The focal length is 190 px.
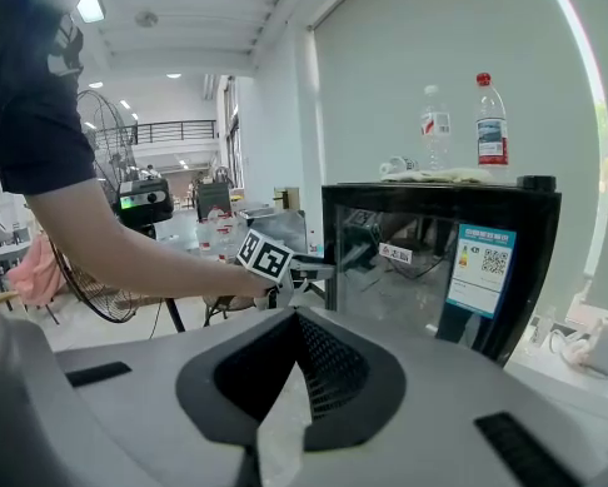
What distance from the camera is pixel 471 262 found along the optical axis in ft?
0.629

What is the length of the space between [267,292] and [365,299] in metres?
0.191

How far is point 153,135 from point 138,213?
5.830m

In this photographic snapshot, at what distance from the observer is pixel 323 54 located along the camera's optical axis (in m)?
1.162

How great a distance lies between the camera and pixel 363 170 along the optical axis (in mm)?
1239

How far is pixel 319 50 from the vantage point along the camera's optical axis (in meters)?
1.176

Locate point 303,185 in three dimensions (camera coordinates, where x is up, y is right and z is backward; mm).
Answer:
(493, -4, -1573)

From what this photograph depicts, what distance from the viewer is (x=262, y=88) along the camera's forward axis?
1886 millimetres

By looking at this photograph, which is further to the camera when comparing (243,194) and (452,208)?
(243,194)

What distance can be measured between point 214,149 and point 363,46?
5440mm

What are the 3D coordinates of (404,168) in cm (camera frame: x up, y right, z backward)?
(17.8, 25.0, -41.4)

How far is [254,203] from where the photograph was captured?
9.781 ft

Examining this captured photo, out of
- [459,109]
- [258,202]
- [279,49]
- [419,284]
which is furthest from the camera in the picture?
[258,202]

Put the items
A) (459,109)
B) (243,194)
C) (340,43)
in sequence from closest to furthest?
(459,109) → (340,43) → (243,194)

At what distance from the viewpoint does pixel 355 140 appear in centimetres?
121.1

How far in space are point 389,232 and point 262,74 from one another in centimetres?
266.3

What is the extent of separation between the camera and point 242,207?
9.963ft

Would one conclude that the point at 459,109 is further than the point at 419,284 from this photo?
Yes

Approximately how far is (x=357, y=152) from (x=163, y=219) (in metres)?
1.244

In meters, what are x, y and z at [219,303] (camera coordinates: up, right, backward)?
(-0.344, -0.465, -0.999)

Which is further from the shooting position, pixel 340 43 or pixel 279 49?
pixel 279 49

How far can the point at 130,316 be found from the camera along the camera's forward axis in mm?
1336

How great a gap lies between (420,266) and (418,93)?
104.0 cm
